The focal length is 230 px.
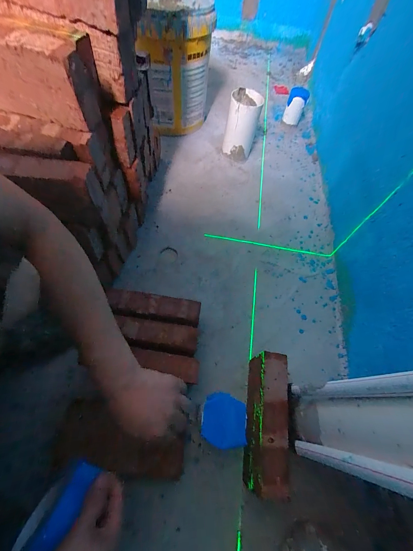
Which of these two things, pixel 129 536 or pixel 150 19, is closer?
pixel 129 536

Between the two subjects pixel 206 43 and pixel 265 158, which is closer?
pixel 206 43

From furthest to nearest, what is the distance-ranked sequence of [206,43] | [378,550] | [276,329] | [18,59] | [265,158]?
[265,158]
[206,43]
[276,329]
[378,550]
[18,59]

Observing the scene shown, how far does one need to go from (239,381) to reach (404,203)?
1.616 ft

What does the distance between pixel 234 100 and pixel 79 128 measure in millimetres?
559

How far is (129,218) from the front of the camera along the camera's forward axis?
63.3 centimetres

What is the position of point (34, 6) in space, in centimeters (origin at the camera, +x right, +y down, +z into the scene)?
(-26.2, -41.0, 35.5)

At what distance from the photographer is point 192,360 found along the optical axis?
0.441m

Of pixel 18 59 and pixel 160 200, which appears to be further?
pixel 160 200

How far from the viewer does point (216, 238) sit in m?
0.717

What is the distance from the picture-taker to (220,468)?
0.441 metres

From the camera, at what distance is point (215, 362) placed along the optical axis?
52.6 cm

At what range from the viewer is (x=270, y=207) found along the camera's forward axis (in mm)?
806

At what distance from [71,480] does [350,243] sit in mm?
743

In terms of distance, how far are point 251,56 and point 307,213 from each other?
54.28 inches

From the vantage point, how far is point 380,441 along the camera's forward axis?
237 millimetres

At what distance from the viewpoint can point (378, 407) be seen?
0.250 metres

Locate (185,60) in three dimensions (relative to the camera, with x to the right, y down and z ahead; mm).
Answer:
(-67, -697, 756)

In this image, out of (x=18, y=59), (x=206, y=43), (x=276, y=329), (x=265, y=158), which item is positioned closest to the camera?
(x=18, y=59)

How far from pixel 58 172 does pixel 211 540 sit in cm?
64.5

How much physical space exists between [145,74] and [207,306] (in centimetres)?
56.8

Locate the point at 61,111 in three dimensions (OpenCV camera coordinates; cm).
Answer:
(-23.2, -26.3, 37.3)

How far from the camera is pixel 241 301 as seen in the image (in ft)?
2.012
